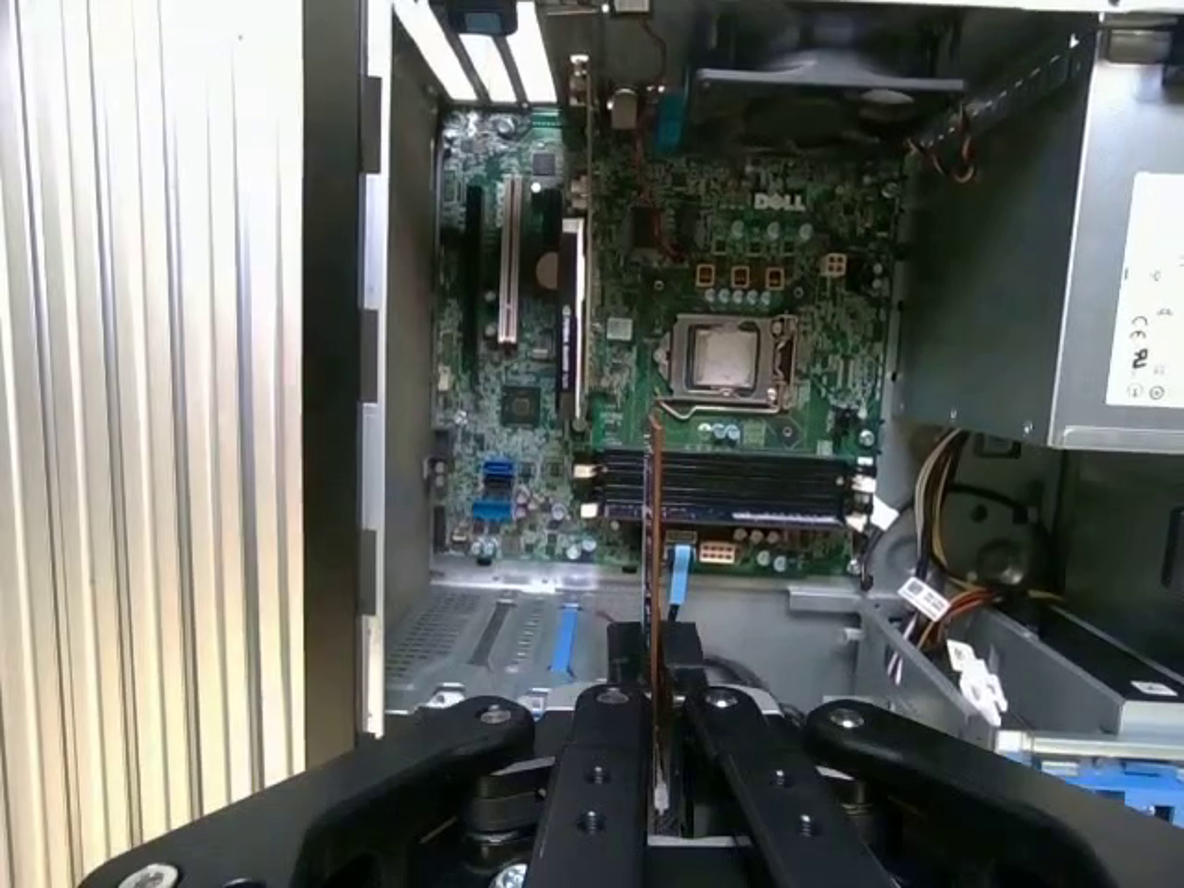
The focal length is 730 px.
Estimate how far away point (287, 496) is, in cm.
42.5
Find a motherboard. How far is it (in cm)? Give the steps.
Location: (626, 285)
Edge pixels: (435, 332), (884, 355)
Size in pixels = sqrt((884 - 435)**2 + (355 - 332)**2) = 450 px
Physical size ~ 24.3 cm
Depth = focal length * physical size / size in pixels = 730 * 24.3 / 450 = 39.4 cm
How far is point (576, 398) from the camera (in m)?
0.333
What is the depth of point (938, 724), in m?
0.306
